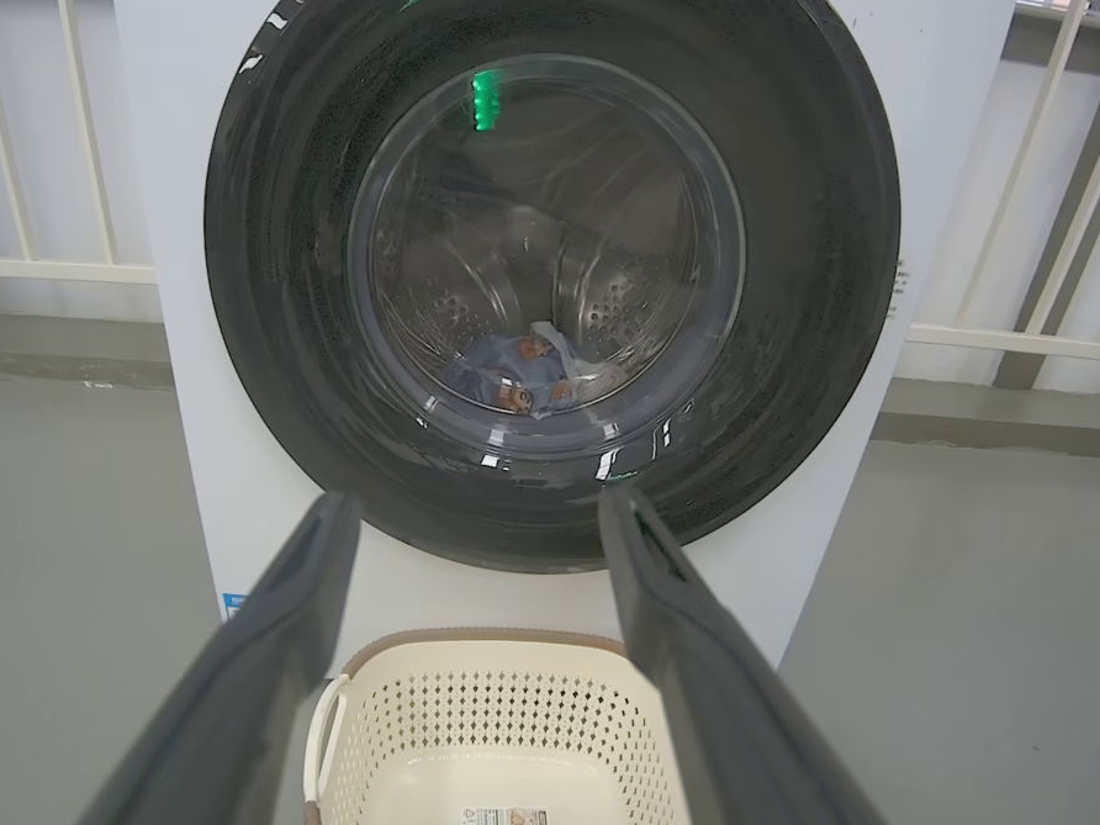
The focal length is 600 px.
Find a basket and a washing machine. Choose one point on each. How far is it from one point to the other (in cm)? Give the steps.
Basket: at (490, 729), depth: about 58.3 cm
Washing machine: at (550, 192), depth: about 47.2 cm
Gap in the image plane: about 48.5 cm
Depth gap = 58.3 - 47.2 = 11.1 cm
Total distance = sqrt(gap in the image plane^2 + depth gap^2) = sqrt(48.5^2 + 11.1^2) = 49.8 cm
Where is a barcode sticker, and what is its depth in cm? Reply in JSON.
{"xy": [506, 821], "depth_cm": 52.7}
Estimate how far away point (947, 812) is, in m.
0.547
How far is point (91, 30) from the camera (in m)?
1.048
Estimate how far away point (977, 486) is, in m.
1.134
